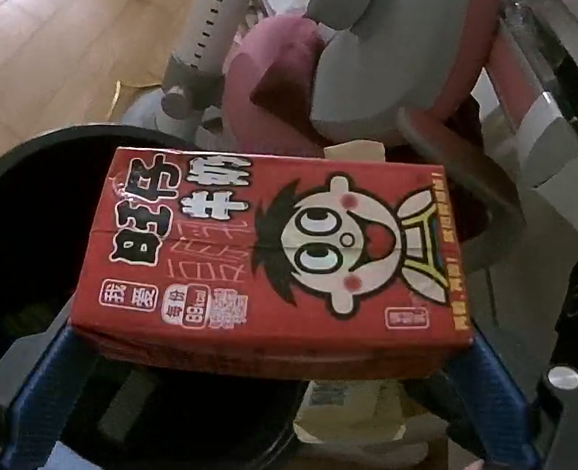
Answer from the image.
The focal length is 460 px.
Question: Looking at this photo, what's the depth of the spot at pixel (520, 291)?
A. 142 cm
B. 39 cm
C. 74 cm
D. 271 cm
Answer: C.

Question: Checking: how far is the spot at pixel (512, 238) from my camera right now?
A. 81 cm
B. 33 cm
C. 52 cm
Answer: C.

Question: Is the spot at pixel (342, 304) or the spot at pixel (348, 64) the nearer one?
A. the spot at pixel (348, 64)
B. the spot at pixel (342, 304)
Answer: B.

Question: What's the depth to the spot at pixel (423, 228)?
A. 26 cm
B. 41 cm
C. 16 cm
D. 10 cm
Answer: D.

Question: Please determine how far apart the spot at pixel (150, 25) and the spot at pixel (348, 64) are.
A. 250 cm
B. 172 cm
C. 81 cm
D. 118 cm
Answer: C.

